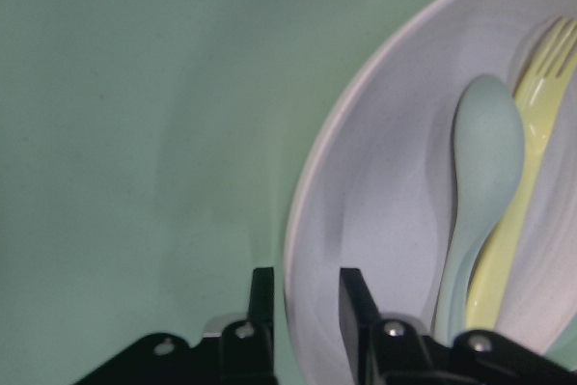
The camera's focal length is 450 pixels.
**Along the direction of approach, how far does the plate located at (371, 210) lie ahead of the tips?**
Close to 28 mm.

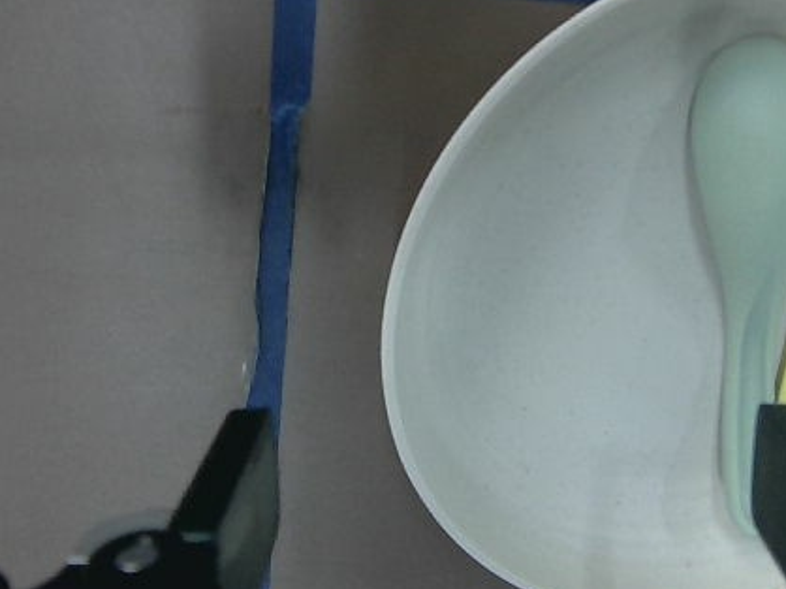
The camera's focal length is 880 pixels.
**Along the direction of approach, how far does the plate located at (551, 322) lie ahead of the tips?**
Close to 93 mm.

